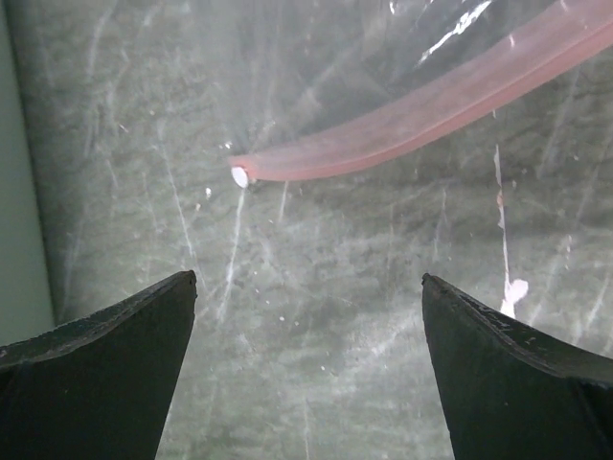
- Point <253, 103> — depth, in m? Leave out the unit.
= 0.281
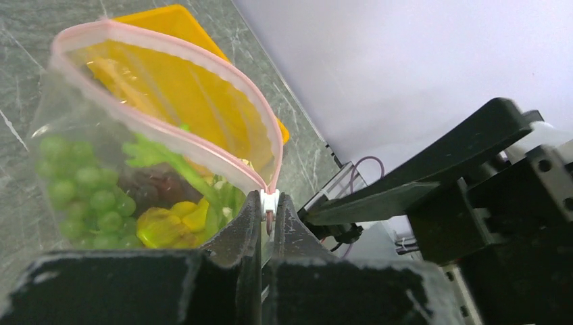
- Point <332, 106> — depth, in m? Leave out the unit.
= 0.851
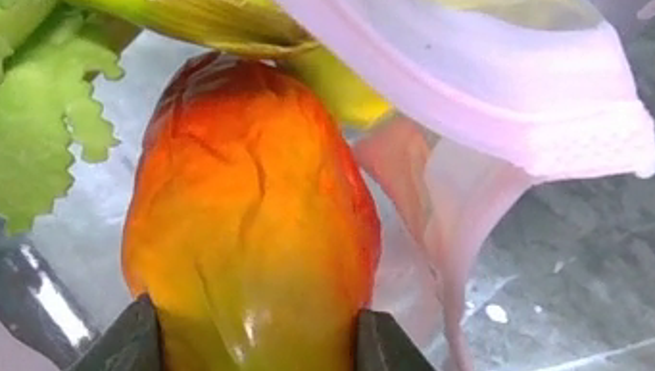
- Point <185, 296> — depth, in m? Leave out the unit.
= 0.133
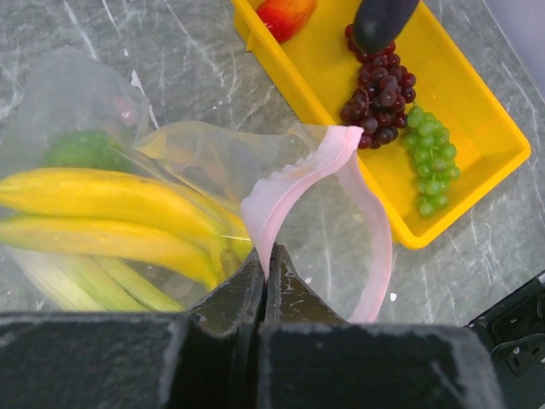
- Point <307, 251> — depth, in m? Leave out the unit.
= 0.415
